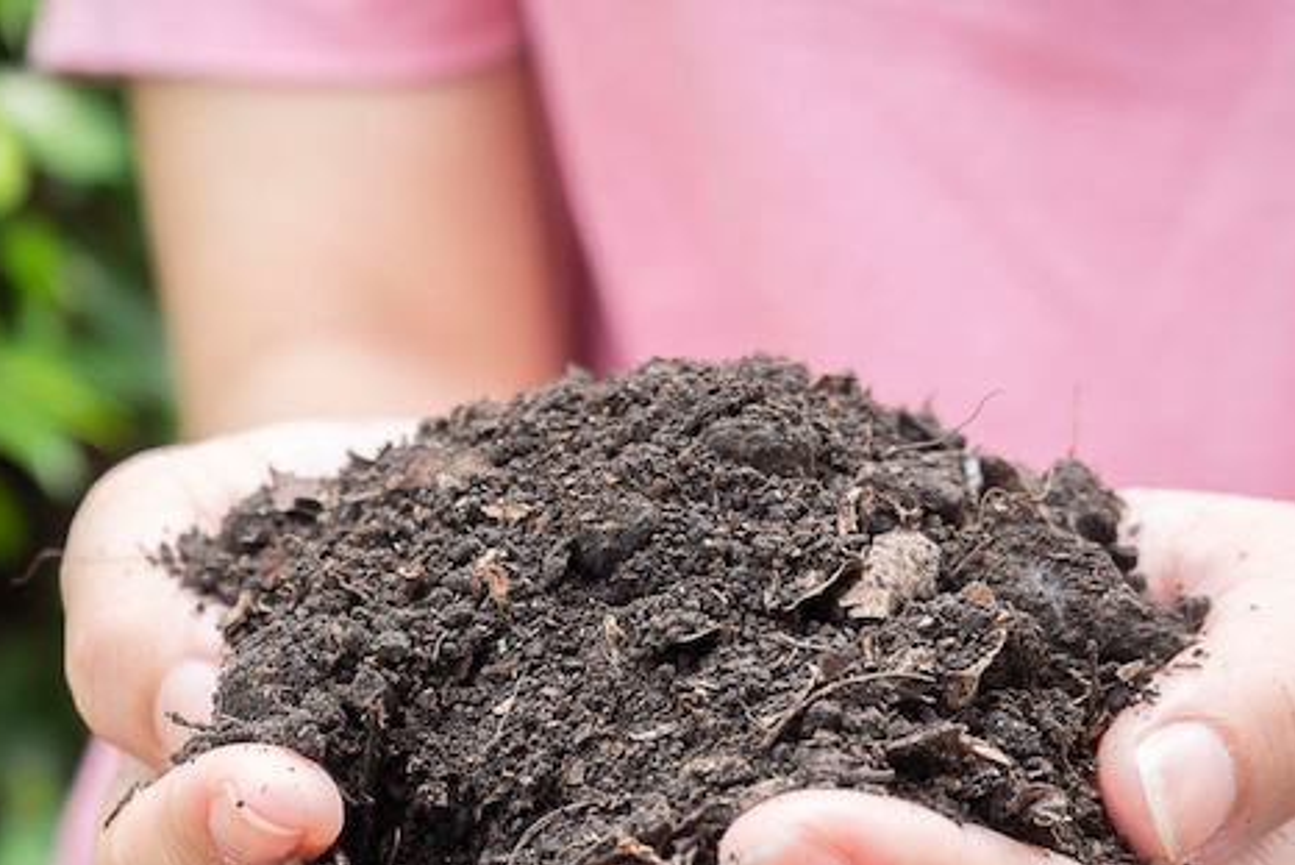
how far away is the pile of soil from the camera in this shot
Report lengths in inches.
Answer: 12.5
Camera distance of the spot at x=1001, y=182, in inches?
Answer: 15.9
Say which is nearer to the lens: the spot at x=398, y=126 or the spot at x=476, y=585.
Answer: spot at x=476, y=585
From this vantage point, how far off is the spot at x=1201, y=744, in inches?
Answer: 11.7
how far the spot at x=1201, y=744 from the pile of soil at x=662, y=657
Report lengths in inches.
Answer: 2.4
